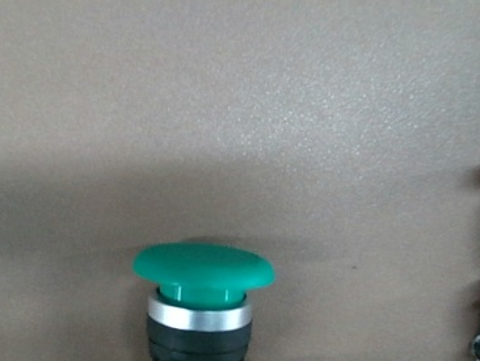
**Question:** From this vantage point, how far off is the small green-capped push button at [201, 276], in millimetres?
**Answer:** 131 millimetres from the camera.

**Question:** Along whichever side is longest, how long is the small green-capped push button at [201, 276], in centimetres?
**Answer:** I make the small green-capped push button at [201, 276] about 3.5 centimetres.

